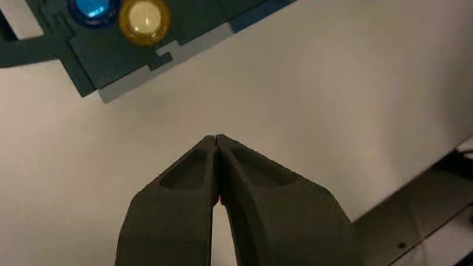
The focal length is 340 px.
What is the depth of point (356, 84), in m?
0.349
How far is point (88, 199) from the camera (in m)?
0.311
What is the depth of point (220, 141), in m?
0.130
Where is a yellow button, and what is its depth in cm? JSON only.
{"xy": [145, 17], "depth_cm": 21.0}
